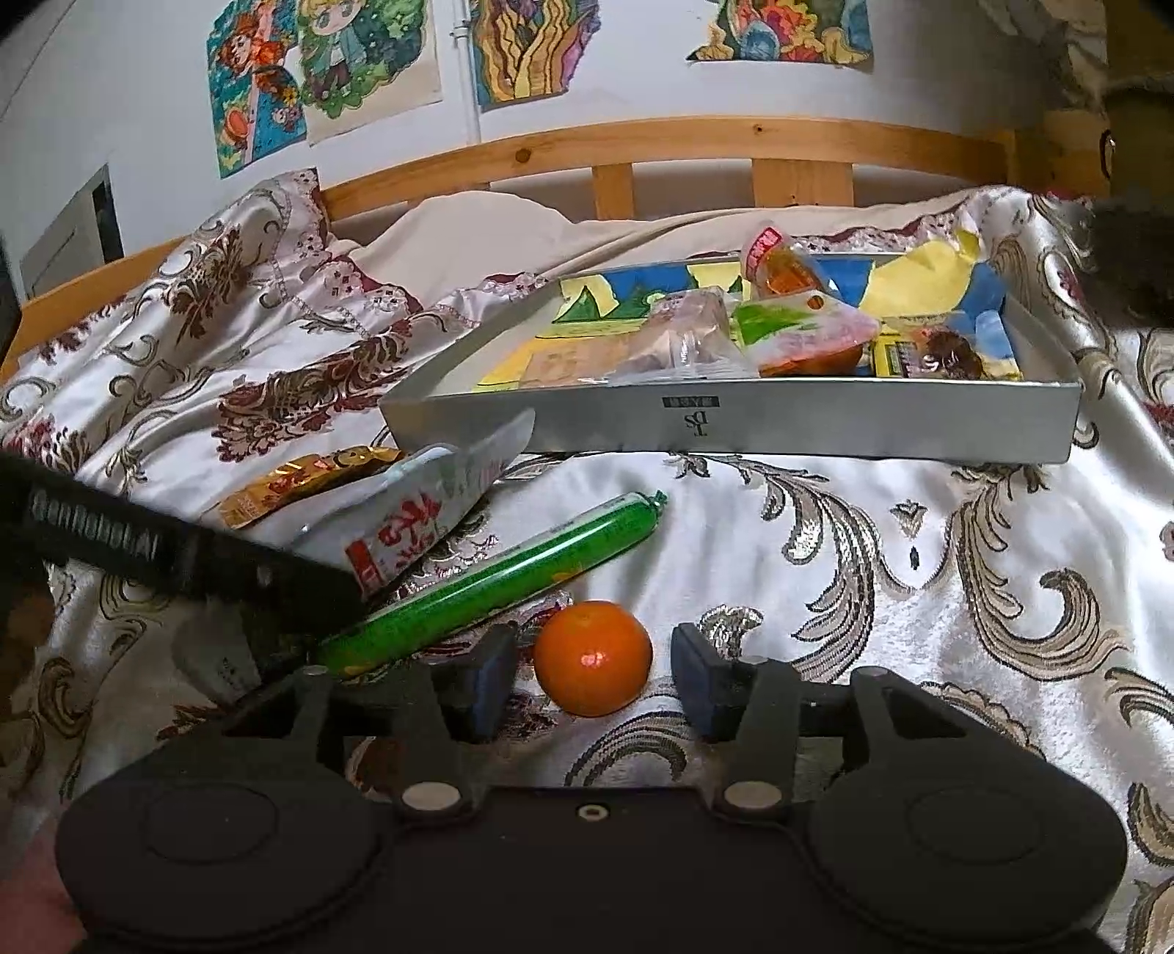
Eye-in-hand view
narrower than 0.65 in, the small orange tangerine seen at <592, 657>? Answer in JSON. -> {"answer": false}
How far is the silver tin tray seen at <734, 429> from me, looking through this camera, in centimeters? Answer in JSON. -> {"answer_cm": 22.0}
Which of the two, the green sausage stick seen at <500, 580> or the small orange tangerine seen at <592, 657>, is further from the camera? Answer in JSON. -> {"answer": "green sausage stick"}
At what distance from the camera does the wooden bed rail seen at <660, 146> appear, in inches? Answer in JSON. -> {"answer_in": 21.1}
